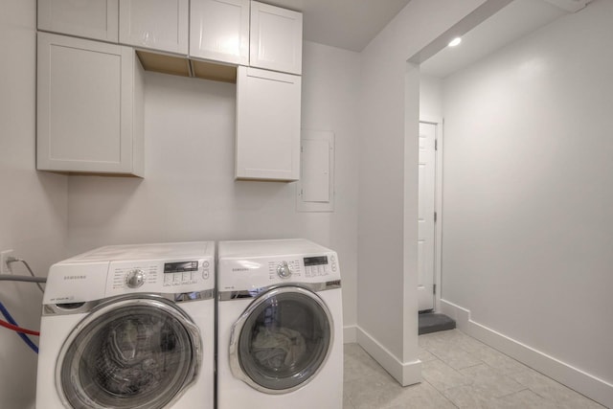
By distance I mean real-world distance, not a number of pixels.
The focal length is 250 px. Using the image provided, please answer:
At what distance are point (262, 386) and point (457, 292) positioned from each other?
2.30m

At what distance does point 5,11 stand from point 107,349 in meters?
1.59

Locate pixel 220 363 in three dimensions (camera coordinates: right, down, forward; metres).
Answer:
(-0.40, 0.74, 1.17)

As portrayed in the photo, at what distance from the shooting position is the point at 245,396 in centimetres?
119

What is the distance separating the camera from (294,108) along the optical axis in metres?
1.81

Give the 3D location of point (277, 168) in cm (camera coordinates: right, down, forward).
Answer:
(-21, -26, 179)

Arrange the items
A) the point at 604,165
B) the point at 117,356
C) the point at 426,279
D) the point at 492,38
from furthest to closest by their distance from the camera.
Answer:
1. the point at 426,279
2. the point at 492,38
3. the point at 604,165
4. the point at 117,356

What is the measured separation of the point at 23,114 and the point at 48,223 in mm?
599

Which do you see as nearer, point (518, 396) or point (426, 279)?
point (518, 396)

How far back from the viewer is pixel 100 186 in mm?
1721

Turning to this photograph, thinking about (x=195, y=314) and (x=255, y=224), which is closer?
(x=195, y=314)

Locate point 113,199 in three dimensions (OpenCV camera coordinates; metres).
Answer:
(-1.34, -0.03, 1.75)

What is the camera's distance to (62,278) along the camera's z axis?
1.04 meters

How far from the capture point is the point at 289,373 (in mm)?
1284

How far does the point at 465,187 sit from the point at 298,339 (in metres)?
2.27

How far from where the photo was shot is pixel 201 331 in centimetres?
115

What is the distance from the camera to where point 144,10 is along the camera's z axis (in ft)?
4.89

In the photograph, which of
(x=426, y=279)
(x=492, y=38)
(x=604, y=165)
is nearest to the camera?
(x=604, y=165)

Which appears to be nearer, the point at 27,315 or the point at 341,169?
the point at 27,315

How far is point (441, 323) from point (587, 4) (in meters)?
2.73

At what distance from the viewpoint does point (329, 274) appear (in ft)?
4.48

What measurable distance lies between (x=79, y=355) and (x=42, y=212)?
2.85 ft

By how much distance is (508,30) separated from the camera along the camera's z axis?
6.64 ft
